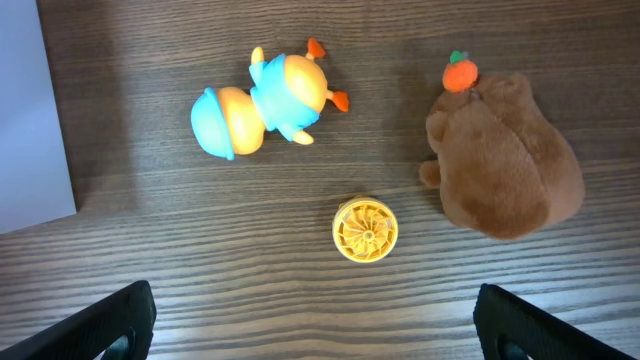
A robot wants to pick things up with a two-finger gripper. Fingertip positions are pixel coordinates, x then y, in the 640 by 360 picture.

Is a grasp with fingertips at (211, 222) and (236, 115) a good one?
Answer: No

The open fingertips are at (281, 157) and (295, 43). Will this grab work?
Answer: Yes

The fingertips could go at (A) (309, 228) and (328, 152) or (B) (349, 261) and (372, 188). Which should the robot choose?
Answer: B

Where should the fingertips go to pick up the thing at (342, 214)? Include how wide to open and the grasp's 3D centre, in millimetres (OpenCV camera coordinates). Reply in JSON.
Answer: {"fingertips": [[325, 248], [398, 203]], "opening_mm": 71, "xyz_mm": [37, 39, 270]}

